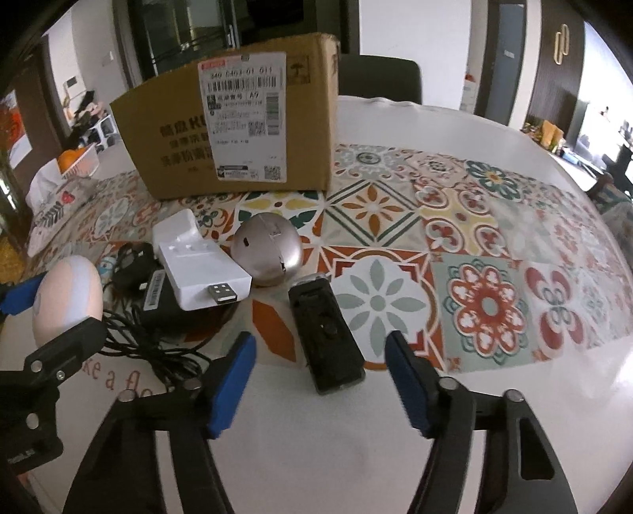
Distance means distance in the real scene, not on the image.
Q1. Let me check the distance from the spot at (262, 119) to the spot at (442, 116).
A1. 18.0 in

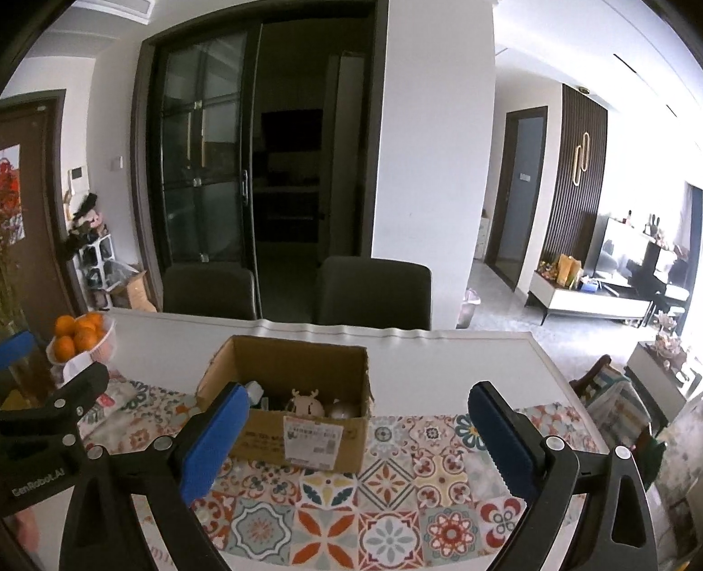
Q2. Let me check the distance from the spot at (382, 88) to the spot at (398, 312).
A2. 43.5 in

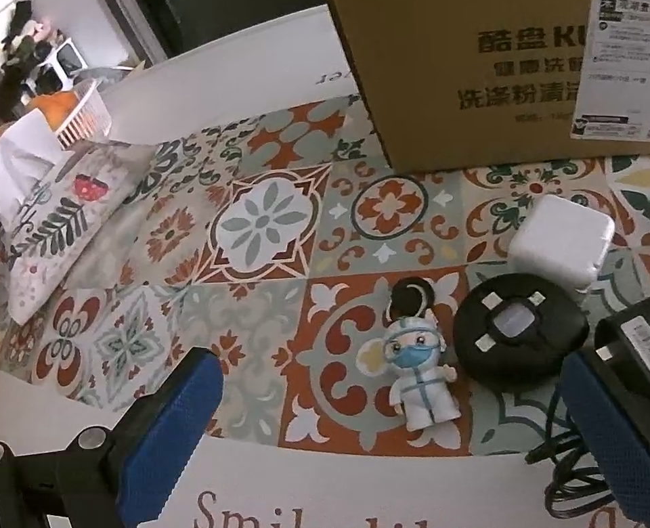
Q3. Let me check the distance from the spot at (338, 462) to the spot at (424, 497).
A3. 1.7 in

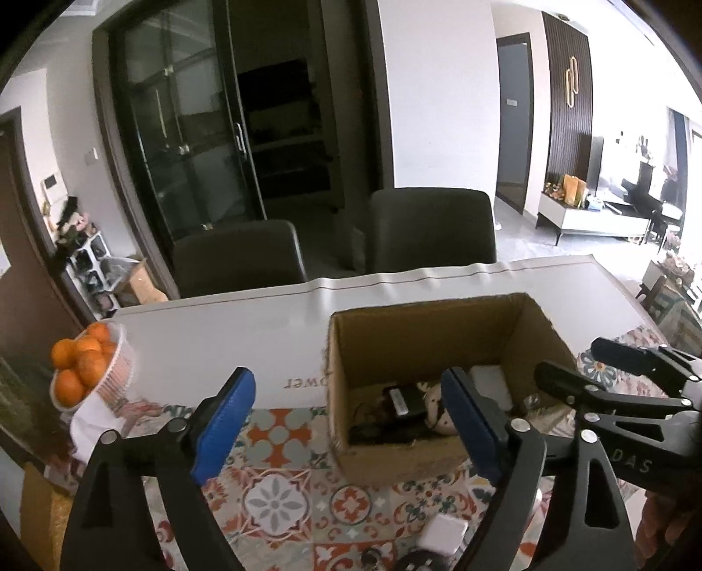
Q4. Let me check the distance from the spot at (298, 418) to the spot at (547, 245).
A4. 100.8 in

